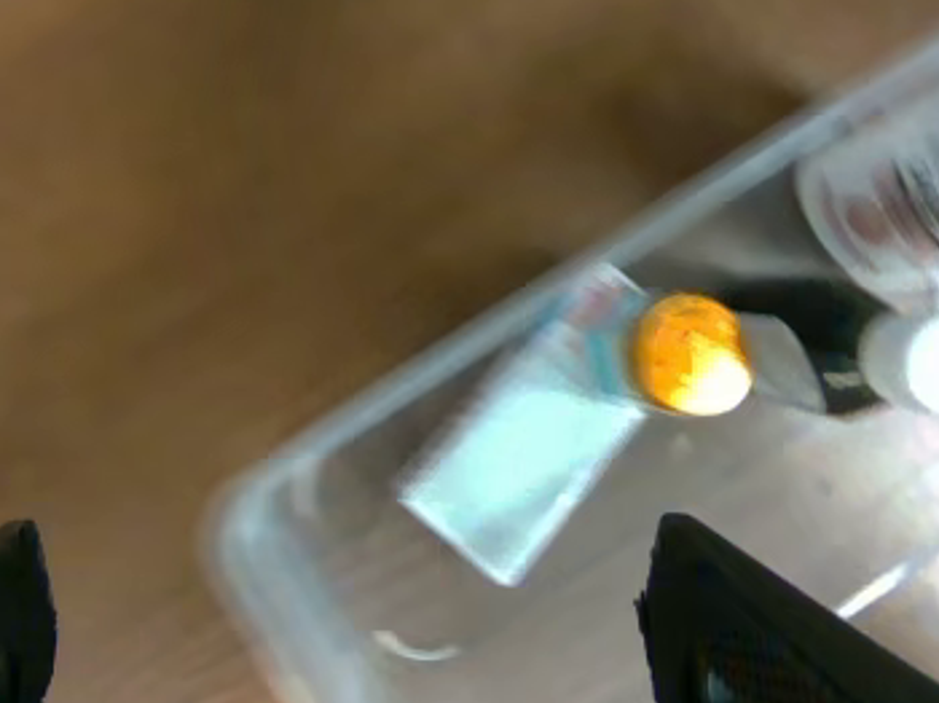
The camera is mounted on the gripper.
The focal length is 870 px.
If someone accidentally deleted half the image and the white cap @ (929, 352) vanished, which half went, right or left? right
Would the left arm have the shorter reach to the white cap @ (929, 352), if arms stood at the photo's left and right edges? no
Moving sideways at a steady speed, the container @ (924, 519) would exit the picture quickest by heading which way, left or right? right
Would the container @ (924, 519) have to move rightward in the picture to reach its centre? no
